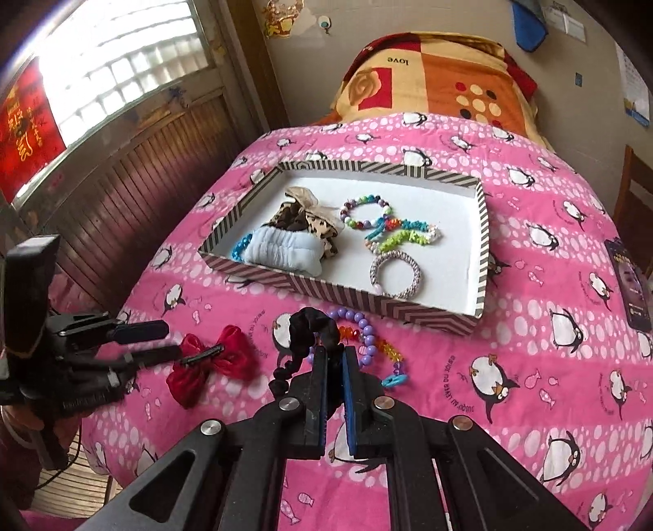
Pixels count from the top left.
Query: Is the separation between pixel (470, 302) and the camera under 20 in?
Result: Yes
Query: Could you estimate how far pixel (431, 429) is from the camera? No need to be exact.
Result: 3 in
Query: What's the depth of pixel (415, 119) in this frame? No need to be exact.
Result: 16 in
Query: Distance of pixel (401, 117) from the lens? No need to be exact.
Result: 16 in
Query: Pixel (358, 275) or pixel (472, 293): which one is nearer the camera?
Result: Pixel (472, 293)
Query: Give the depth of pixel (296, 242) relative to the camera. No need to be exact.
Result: 10 in
